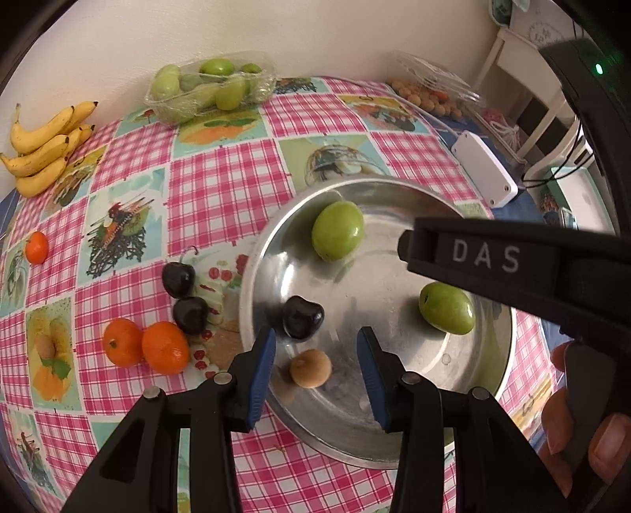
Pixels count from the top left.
grip width for the dark cherry at x=303, y=316: 3 cm
farthest of the steel bowl at x=366, y=289 and the small round brown fruit at x=310, y=369: The steel bowl
depth at the dark cherry at x=303, y=316: 16 cm
